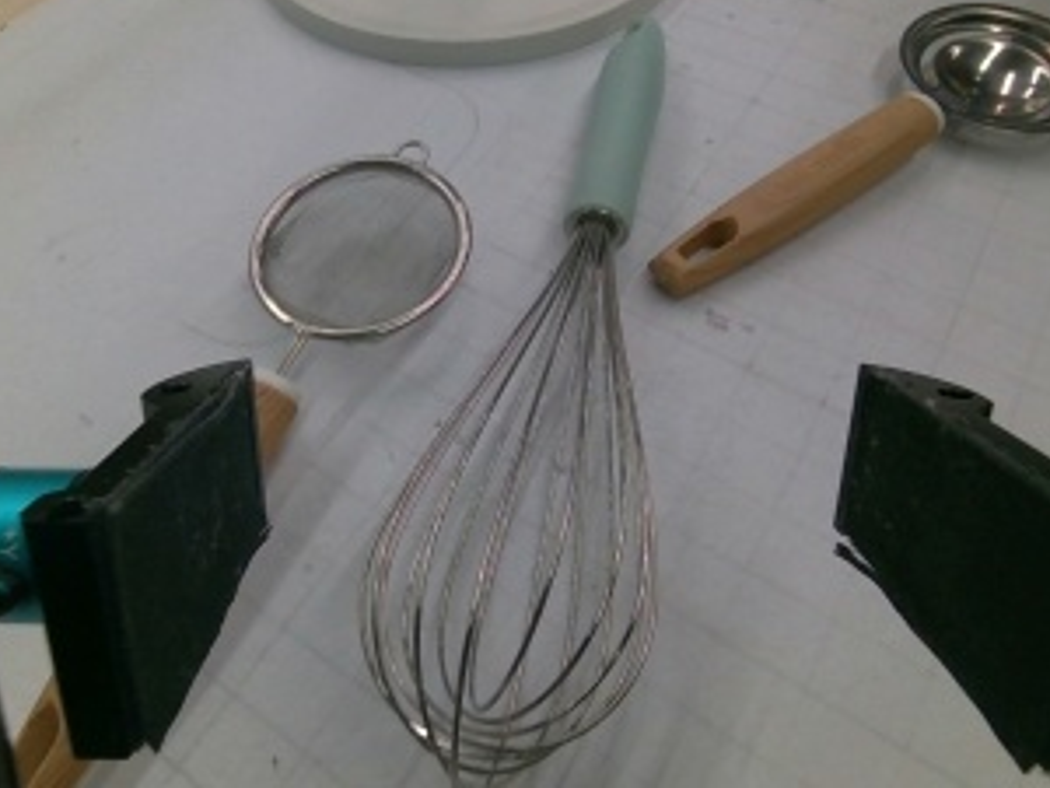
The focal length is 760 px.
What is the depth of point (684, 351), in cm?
23.7
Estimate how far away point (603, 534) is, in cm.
20.6
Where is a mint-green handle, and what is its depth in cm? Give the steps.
Location: (617, 127)
Endpoints: (590, 116), (652, 130)
Apparent size = sqrt((652 - 590)^2 + (130 - 116)^2) = 64 px
Real size ≈ 2.2 cm
Distance from the camera = focal length * real size / apparent size = 760 * 2.2 / 64 = 26.1 cm
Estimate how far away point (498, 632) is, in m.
0.194
